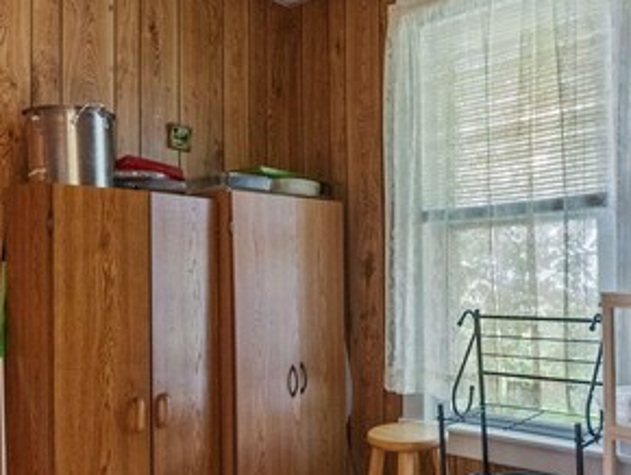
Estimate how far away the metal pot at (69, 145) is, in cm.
209.0
